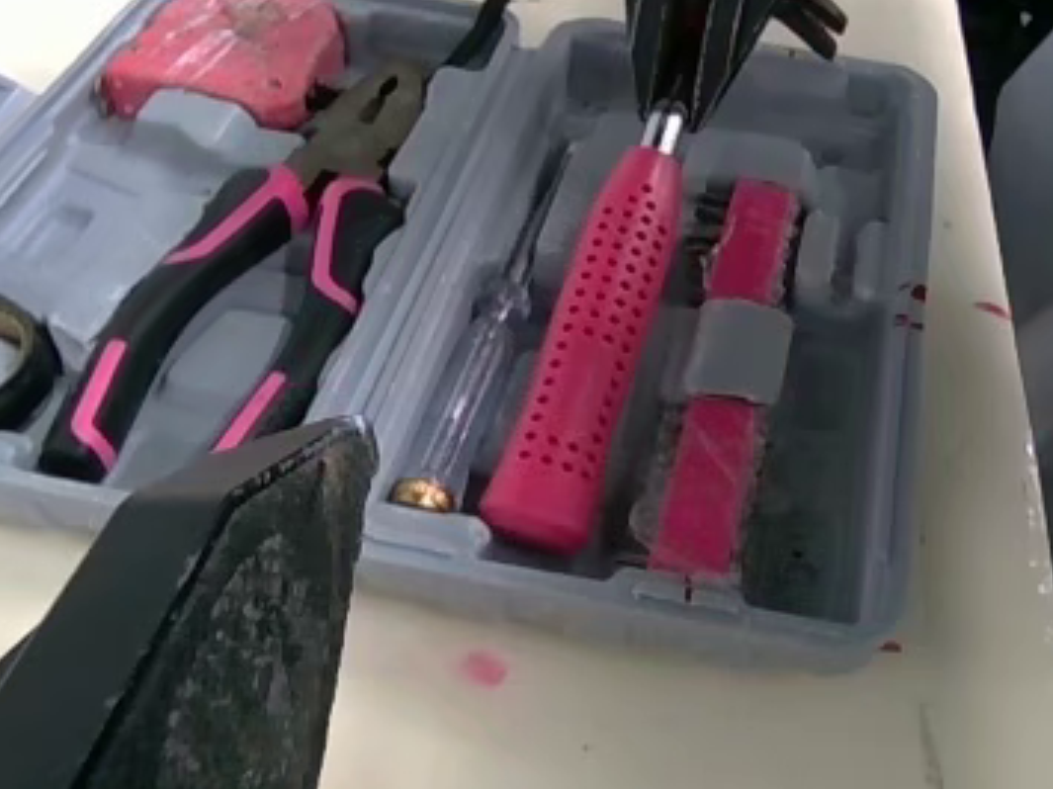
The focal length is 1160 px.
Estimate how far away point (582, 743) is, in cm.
21.6
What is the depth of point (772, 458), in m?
0.250
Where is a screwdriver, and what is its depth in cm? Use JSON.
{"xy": [550, 482], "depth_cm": 23.1}
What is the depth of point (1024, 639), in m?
0.239
